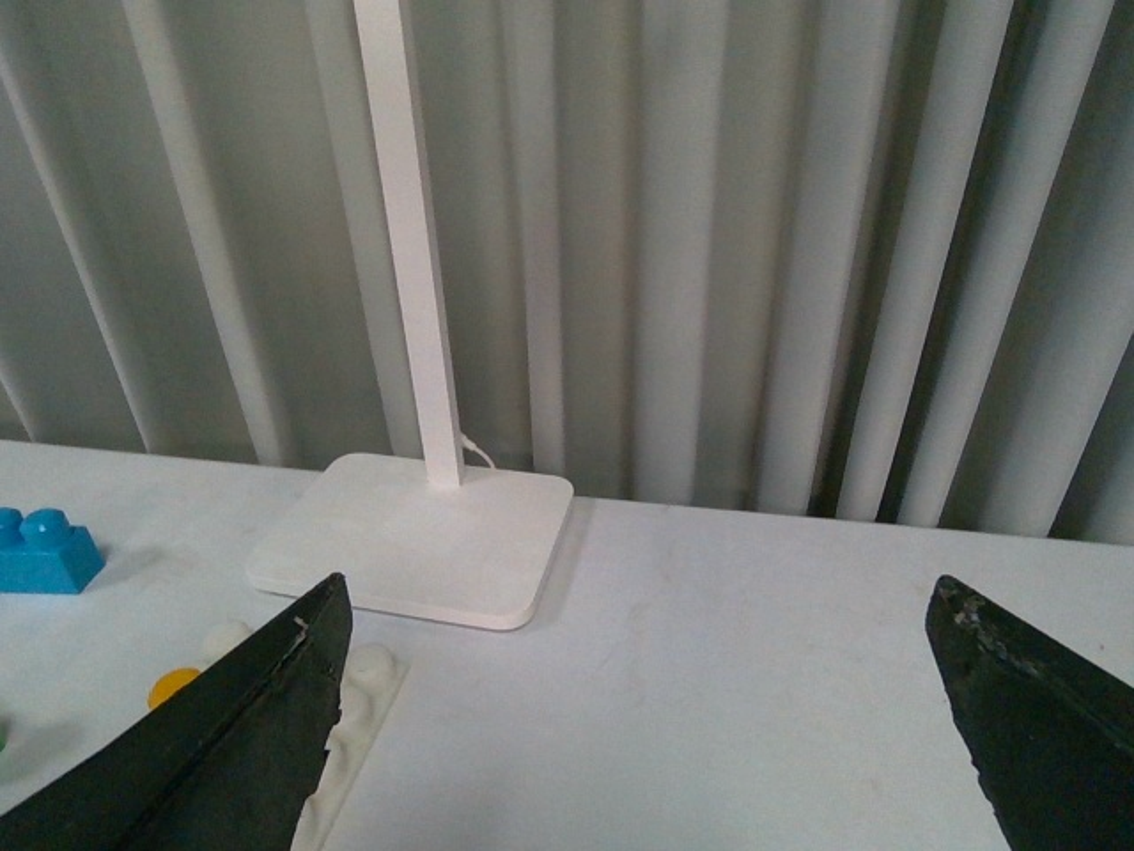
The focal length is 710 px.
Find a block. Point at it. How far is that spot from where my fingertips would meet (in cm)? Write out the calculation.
Where the fingertips would meet: pixel (623, 592), depth ≈ 10.0 cm
Block: pixel (48, 557), depth ≈ 46.4 cm
Ahead = object depth − fingertip depth = 46.4 − 10.0 = 36.4 cm
Right of the fingertips ≈ -35.2 cm
Down from the fingertips ≈ 6.0 cm
Straight-line distance = √(ahead² + right² + down²) = √(36.4² + (-35.2)² + 6.0²) = 51.0 cm
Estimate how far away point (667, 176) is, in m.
0.492
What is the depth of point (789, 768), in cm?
36.5
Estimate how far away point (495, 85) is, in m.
0.497
